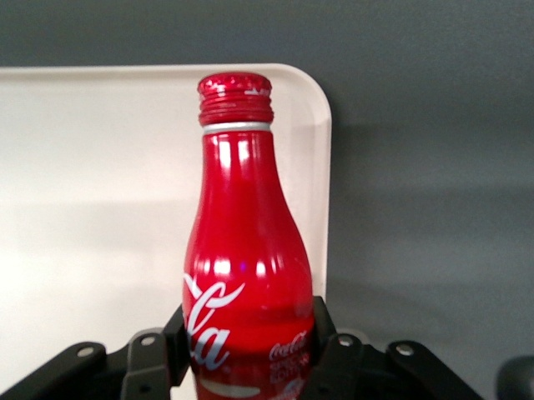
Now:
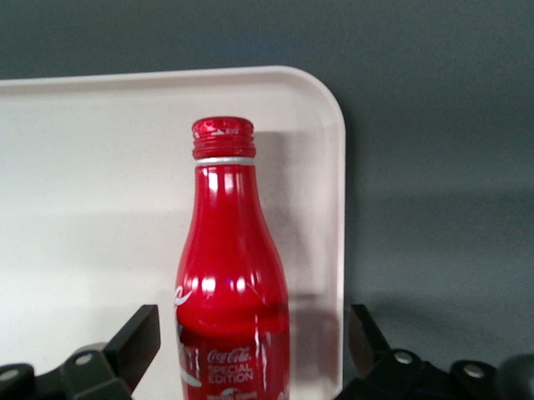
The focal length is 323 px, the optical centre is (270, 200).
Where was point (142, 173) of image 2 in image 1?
[151, 156]
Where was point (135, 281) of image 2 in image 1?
[143, 251]
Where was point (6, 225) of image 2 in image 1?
[26, 199]
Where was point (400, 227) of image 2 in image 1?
[378, 210]
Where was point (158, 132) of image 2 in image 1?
[166, 119]
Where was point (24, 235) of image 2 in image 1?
[42, 209]
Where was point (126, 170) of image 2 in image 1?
[136, 152]
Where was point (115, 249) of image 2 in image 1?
[126, 223]
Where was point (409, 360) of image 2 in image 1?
on the gripper
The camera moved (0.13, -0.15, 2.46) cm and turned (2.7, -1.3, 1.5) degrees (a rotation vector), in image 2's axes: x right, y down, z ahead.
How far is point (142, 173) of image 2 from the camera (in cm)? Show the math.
Match in image 1: (151, 156)
Lens distortion: small
With the camera's turn undone = (151, 156) rotated by (-2.7, 1.3, -1.5) degrees = (159, 175)
Shift in x = 159 - 142 = 17 px
Pixels from centre = 159 - 270 = -111 px
Depth = (focal length · move right - pixels from centre · move ahead) / shift = (323 · 0.13 - (-111) · 2.46) / 17 = (41.99 - (-273.06)) / 17 = 315.05 / 17 = 18.5 cm
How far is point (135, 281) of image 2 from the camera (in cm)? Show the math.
Match in image 1: (143, 251)
Lens distortion: small
With the camera's turn undone = (143, 251) rotated by (-2.7, 1.3, -1.5) degrees = (152, 269)
Shift in x = 152 - 135 = 17 px
Pixels from centre = 152 - 270 = -118 px
Depth = (focal length · move right - pixels from centre · move ahead) / shift = (323 · 0.13 - (-118) · 2.46) / 17 = (41.99 - (-290.28)) / 17 = 332.27 / 17 = 19.5 cm
